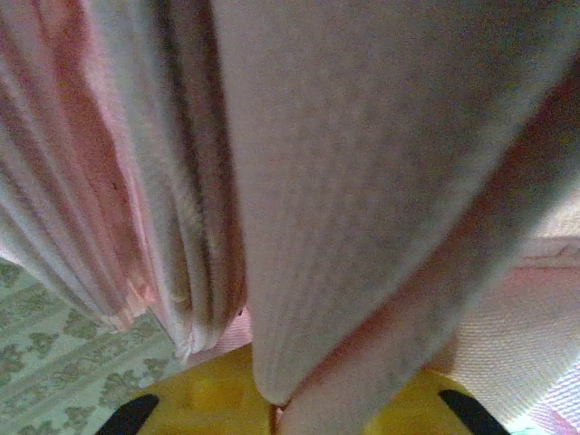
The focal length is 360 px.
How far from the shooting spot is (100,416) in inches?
23.45

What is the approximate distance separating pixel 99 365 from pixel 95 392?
44mm

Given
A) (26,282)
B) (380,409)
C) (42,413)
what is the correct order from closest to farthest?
(380,409) < (42,413) < (26,282)

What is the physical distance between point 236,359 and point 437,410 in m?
0.04

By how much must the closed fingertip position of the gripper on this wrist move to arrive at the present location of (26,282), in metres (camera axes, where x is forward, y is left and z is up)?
(0.543, 0.485, -0.083)

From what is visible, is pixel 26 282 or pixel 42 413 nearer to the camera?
pixel 42 413

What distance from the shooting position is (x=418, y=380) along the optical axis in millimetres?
66

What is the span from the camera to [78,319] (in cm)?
64.2

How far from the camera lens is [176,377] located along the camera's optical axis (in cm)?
6.9

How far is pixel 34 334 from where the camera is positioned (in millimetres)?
609

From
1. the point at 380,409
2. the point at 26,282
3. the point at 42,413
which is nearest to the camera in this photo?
the point at 380,409

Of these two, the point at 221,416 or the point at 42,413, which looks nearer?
the point at 221,416

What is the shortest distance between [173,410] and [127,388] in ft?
2.25

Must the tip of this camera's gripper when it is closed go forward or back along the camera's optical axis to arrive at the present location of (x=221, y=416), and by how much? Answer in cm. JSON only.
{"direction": "back", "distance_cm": 3.4}

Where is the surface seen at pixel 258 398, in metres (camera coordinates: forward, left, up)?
(0.062, 0.006, -0.032)

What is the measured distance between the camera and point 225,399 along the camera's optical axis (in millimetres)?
64

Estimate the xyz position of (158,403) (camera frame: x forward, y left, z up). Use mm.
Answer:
(60, 23, -32)

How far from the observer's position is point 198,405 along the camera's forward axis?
6.1cm

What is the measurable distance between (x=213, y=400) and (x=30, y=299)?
0.73 meters

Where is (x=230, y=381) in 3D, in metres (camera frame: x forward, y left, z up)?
(0.070, 0.012, -0.032)

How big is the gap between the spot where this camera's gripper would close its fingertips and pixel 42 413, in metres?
0.69

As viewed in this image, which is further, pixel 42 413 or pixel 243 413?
pixel 42 413

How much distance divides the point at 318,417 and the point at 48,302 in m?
0.74

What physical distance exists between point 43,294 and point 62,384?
0.16 m

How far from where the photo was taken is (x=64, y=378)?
599mm

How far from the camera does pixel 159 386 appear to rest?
6.6cm
